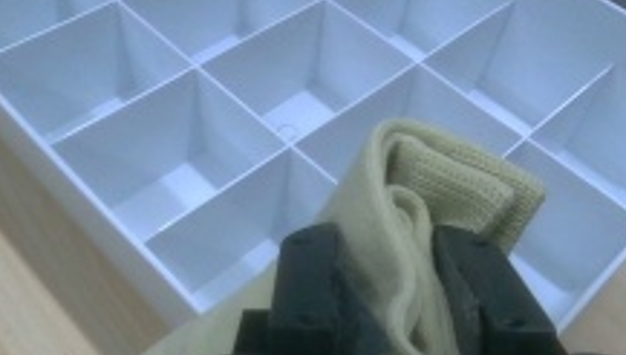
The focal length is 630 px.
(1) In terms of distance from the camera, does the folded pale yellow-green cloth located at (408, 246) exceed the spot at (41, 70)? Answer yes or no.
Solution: no
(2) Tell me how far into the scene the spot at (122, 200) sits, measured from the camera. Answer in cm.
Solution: approx. 29.7 cm
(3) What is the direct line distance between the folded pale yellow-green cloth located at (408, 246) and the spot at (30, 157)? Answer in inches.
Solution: approx. 8.6 in
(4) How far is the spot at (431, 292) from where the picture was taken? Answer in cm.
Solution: approx. 8.8 cm
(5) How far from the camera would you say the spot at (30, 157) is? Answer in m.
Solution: approx. 0.265 m
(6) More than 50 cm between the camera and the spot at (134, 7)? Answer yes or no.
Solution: no
